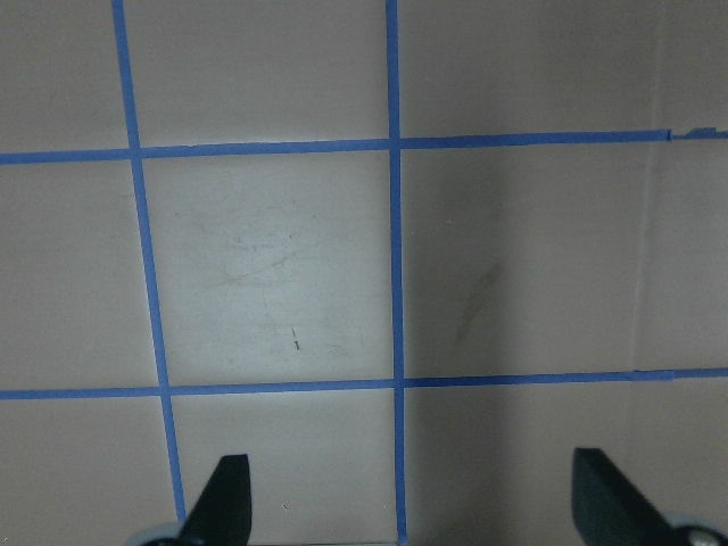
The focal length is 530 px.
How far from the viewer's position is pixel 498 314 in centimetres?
52.6

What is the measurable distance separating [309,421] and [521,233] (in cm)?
28.7

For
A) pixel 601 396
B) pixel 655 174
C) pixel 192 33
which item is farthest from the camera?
pixel 601 396

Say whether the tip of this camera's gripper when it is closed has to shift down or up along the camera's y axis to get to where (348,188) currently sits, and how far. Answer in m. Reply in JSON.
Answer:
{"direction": "up", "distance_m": 0.139}

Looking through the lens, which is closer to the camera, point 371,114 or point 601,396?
point 371,114

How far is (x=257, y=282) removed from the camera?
0.52 metres

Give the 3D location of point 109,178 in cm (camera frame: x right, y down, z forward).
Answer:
(-24.1, -9.1, 49.4)

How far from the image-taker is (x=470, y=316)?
526 millimetres

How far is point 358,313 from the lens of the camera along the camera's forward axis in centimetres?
52.5

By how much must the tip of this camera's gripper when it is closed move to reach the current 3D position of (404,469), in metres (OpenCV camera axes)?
(0.028, 0.150, 0.405)

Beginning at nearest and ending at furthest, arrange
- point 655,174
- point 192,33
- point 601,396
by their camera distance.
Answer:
point 192,33
point 655,174
point 601,396

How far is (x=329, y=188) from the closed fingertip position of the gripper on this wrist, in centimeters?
36.7

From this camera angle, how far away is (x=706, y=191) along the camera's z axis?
49.9 cm

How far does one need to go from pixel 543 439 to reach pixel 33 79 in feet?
1.99

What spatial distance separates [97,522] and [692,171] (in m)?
0.71

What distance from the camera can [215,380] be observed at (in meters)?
0.54

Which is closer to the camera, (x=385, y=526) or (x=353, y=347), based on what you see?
(x=353, y=347)

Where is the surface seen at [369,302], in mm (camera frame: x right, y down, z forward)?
(2, 27, 523)

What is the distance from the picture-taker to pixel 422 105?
48.0 centimetres

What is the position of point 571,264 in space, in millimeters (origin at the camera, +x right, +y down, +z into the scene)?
(199, -10, 515)

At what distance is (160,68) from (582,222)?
41.5 centimetres

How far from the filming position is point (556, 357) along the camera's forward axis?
0.54 m

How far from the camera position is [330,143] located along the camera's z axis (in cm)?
48.8

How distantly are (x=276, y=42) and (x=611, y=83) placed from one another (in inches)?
11.91

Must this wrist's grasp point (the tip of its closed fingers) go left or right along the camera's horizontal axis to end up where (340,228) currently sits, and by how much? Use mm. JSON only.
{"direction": "left", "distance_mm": 38}

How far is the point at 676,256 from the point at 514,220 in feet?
0.54
